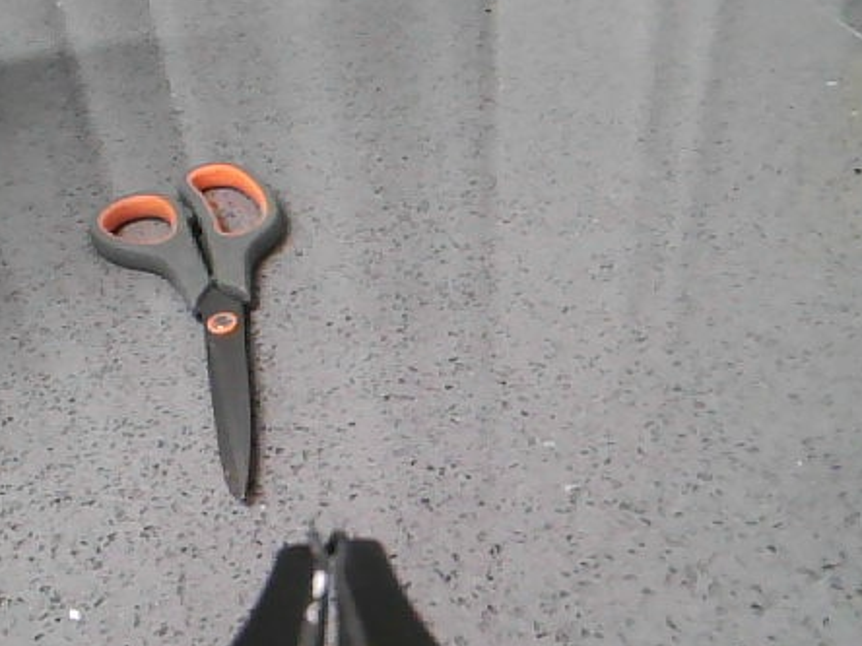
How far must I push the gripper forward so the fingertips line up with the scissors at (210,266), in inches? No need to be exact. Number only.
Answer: 11
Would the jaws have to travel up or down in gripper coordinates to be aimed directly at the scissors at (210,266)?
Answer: down
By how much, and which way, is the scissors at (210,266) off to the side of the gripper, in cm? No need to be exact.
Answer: left 4
